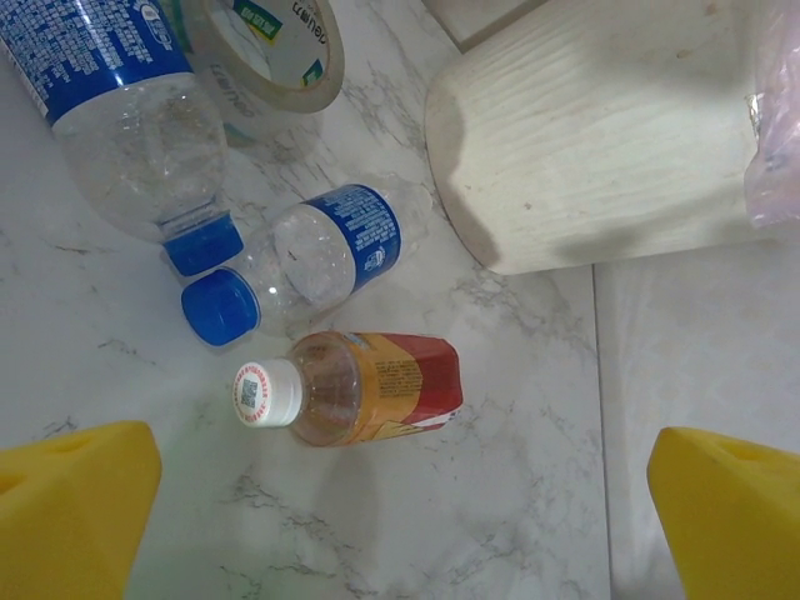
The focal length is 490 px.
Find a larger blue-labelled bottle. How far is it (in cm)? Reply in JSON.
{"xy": [104, 69], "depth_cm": 16.3}
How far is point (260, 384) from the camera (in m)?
0.210
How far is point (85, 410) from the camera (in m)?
0.188
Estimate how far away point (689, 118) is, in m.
0.300
